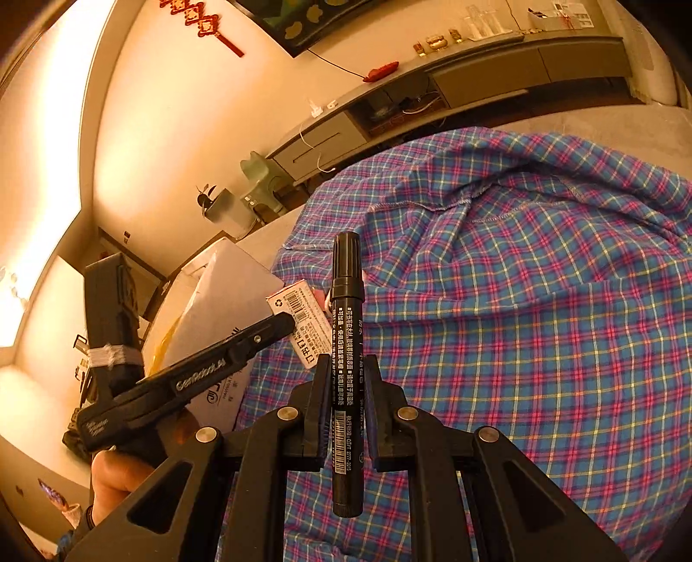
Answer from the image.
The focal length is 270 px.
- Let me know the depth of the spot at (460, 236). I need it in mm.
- It's 235 mm away.
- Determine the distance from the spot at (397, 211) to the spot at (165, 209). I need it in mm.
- roughly 3502 mm
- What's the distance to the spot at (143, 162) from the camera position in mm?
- It's roughly 2028 mm from the lens.
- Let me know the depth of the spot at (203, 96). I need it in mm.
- About 1397 mm from the camera.
